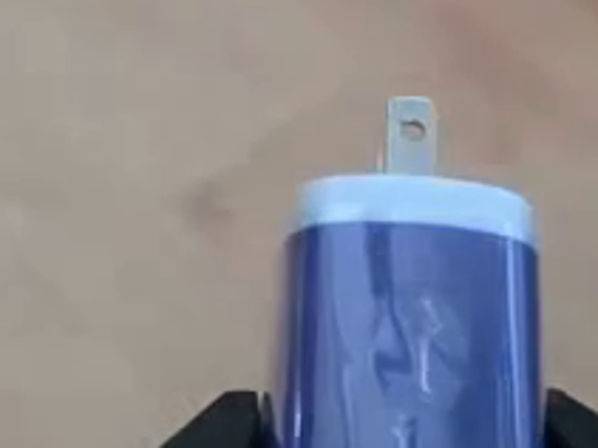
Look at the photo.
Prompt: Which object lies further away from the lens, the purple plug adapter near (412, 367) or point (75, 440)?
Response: point (75, 440)

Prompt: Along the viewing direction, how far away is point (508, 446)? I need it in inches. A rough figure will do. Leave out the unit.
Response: 3

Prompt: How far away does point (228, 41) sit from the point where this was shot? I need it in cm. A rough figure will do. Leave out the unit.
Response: 18

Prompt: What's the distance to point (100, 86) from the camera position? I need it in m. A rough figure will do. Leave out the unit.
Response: 0.17

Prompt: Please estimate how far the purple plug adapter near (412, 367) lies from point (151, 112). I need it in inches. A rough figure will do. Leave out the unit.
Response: 4

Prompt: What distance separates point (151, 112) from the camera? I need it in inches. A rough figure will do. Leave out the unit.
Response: 7

